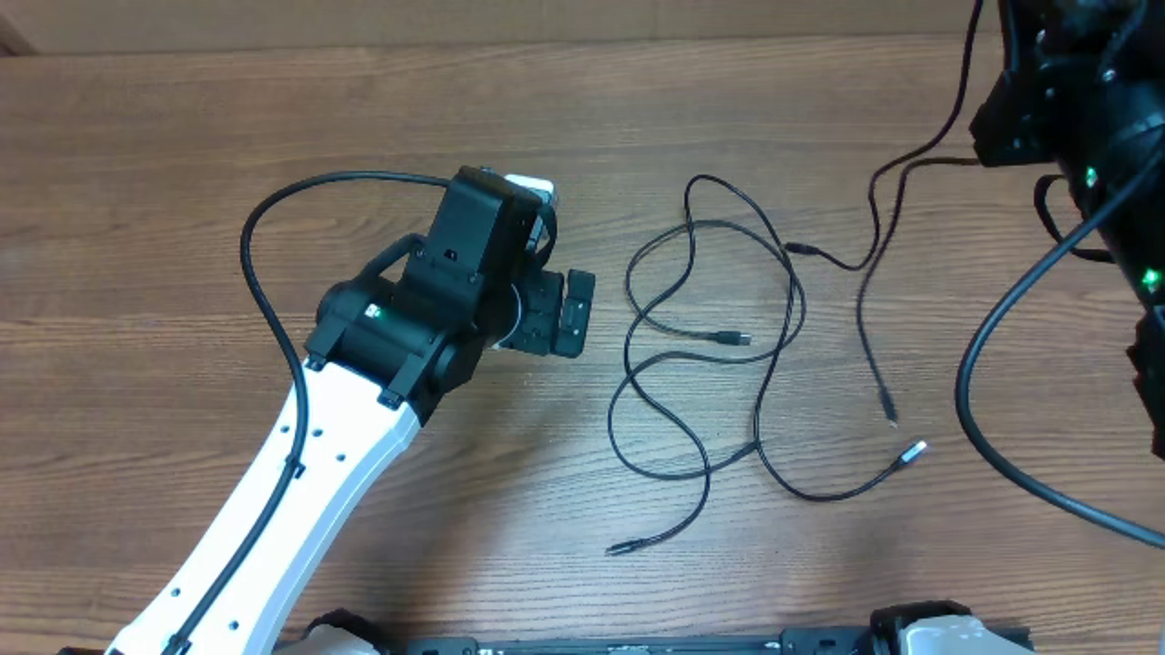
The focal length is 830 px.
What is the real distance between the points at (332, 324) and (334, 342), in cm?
1.1
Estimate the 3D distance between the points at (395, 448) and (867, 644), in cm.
47.6
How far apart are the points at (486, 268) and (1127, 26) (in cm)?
35.5
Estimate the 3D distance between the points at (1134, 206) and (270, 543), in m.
0.423
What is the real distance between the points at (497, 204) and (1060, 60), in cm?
29.3
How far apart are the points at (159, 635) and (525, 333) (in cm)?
31.9
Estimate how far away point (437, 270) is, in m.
0.506
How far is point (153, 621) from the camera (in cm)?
39.4
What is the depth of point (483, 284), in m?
0.503
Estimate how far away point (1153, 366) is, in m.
0.324
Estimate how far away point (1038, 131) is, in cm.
40.5
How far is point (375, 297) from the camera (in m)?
0.464
